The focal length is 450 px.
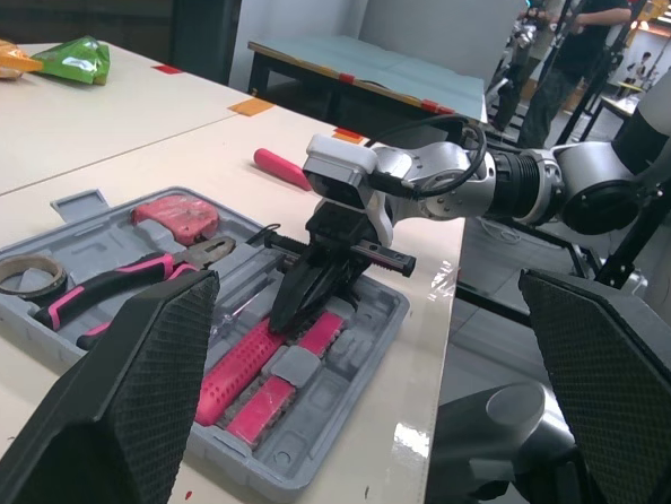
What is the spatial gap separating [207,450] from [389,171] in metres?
0.243

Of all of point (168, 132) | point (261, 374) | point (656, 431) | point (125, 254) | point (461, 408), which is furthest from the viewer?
point (168, 132)

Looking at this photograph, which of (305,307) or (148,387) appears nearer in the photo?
(148,387)

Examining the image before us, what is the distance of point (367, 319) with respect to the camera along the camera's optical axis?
34.7 cm

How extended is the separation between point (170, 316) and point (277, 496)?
171 millimetres

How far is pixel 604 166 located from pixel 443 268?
0.175m

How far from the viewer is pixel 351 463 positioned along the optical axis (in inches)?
9.76

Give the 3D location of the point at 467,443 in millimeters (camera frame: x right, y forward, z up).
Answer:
(127, 427, -184)

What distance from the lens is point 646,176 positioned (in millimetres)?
349

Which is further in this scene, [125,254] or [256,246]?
[256,246]

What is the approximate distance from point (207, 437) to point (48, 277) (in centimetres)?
15.9

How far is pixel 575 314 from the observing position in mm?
83

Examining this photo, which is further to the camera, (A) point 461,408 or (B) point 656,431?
(A) point 461,408

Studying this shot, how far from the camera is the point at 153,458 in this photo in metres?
0.068

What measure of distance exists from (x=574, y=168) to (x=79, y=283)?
0.389m

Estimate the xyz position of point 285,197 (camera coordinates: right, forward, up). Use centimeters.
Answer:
(-5.7, 50.8, 6.2)

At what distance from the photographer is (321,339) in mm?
298

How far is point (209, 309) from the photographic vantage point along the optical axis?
99mm

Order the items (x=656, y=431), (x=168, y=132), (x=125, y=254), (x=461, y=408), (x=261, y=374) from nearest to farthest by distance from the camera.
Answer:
1. (x=656, y=431)
2. (x=261, y=374)
3. (x=125, y=254)
4. (x=461, y=408)
5. (x=168, y=132)

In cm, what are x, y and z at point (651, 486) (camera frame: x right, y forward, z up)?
(4.5, 6.3, -3.4)

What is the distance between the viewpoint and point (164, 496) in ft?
0.236

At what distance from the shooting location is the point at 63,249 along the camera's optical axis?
0.315 meters

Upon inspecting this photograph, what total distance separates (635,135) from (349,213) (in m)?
0.235
